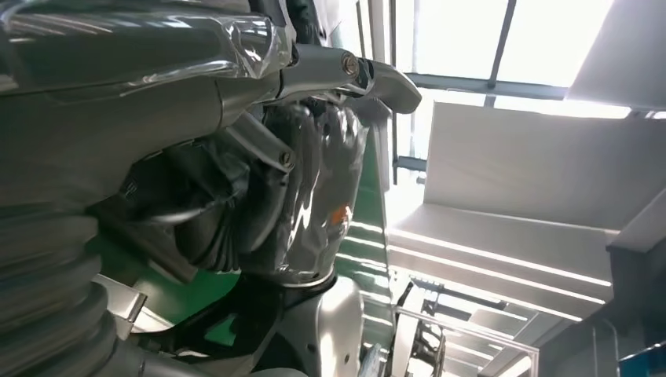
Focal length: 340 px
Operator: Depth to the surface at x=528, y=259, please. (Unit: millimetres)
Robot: 4314 millimetres
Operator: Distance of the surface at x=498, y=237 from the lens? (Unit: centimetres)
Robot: 444.3 centimetres
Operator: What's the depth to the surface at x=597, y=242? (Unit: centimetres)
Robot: 409.6 centimetres
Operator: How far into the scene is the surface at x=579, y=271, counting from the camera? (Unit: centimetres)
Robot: 412.9 centimetres
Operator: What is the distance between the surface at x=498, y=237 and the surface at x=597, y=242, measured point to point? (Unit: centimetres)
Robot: 110.5 centimetres
